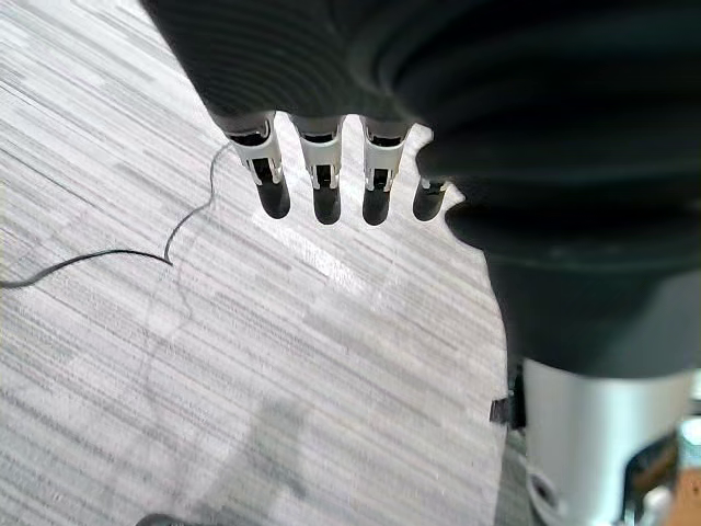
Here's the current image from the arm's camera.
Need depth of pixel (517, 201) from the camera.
5.5 cm
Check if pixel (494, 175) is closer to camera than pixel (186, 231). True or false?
True
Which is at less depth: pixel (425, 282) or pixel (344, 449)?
Pixel (344, 449)
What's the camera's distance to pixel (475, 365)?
75.9 cm
